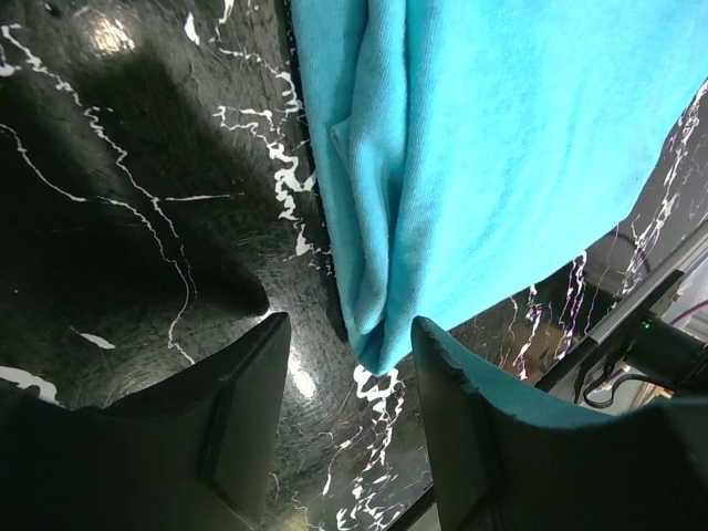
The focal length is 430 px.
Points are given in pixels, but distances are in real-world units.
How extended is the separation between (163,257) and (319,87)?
0.209 feet

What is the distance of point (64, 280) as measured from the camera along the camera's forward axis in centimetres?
10.7

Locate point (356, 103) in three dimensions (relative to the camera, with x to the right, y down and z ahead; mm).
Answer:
(0, -46, 118)

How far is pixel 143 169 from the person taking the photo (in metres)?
0.106

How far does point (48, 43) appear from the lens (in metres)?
0.085

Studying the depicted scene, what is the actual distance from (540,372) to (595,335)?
9.2 centimetres

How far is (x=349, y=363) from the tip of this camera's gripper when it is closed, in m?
0.054

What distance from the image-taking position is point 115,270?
0.114 metres

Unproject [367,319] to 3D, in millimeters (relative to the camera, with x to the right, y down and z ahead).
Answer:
(5, 19, 162)

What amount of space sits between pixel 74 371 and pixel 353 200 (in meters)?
0.095

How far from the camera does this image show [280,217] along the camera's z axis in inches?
5.42

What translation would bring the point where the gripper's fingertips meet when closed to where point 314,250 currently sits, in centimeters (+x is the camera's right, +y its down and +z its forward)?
(-1.3, -2.6, 0.4)

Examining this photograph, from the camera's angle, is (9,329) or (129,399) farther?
(9,329)

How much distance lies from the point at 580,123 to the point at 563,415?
141mm

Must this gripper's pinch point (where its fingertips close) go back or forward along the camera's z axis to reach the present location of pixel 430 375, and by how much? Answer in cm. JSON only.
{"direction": "back", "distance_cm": 2.8}

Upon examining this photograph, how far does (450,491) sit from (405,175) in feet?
0.278

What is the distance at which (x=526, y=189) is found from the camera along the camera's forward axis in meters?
0.165

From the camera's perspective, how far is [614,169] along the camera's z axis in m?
0.208

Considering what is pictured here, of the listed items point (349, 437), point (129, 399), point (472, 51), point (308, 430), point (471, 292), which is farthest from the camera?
point (349, 437)

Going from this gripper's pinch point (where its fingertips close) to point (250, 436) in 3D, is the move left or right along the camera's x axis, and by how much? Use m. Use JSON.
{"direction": "left", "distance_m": 0.022}

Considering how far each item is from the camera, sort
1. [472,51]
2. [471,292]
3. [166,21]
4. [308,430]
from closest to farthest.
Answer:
1. [166,21]
2. [472,51]
3. [471,292]
4. [308,430]

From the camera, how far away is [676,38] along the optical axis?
18.4 centimetres

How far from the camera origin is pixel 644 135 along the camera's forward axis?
0.697ft

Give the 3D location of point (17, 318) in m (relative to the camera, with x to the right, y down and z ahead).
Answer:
(-0.083, 0.012, 0.105)

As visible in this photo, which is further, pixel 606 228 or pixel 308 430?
pixel 606 228

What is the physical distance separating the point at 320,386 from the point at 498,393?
12.3 centimetres

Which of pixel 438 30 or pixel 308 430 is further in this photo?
pixel 308 430
